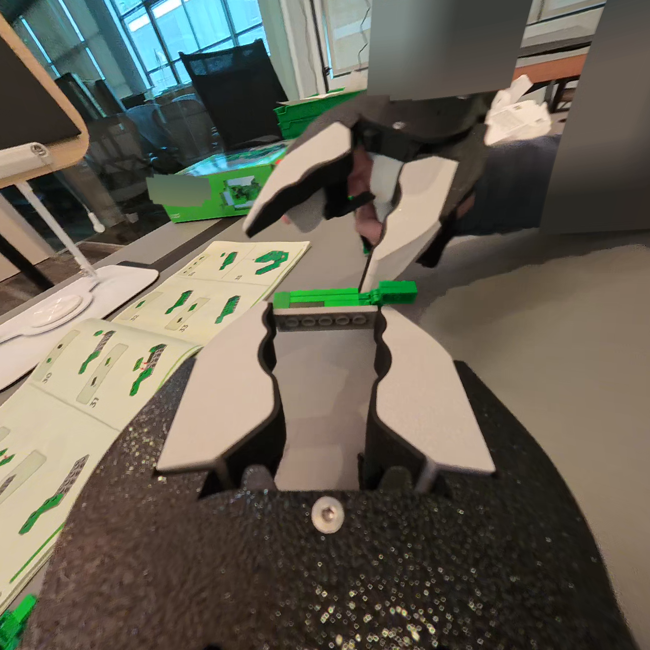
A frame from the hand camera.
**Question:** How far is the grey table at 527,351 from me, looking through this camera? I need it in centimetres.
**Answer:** Approx. 18.7 centimetres

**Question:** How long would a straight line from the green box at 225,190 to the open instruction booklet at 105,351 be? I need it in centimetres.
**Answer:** Approx. 35.7 centimetres

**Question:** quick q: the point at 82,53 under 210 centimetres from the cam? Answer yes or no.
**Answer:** No

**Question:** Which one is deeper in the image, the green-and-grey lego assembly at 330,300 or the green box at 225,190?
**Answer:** The green box

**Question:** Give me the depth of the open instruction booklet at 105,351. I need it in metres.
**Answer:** Approx. 0.247 metres

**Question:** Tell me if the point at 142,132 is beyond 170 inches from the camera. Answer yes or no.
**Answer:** No

